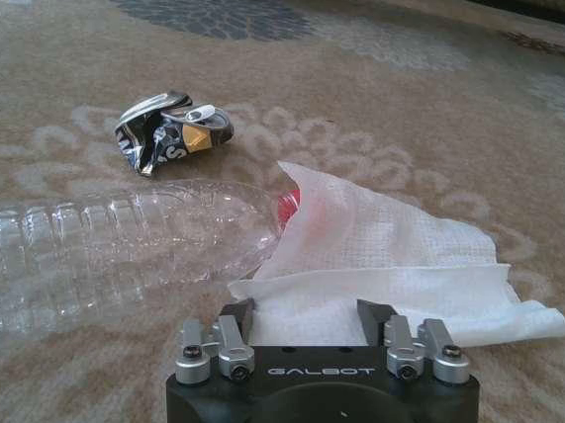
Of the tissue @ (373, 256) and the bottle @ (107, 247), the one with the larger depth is the tissue.
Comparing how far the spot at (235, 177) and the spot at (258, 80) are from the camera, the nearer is the spot at (235, 177).
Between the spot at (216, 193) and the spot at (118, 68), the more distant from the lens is the spot at (118, 68).
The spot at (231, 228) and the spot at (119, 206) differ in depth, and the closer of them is the spot at (119, 206).
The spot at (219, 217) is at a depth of 0.215 metres.
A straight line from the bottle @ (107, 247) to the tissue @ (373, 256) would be 0.151 metres long.
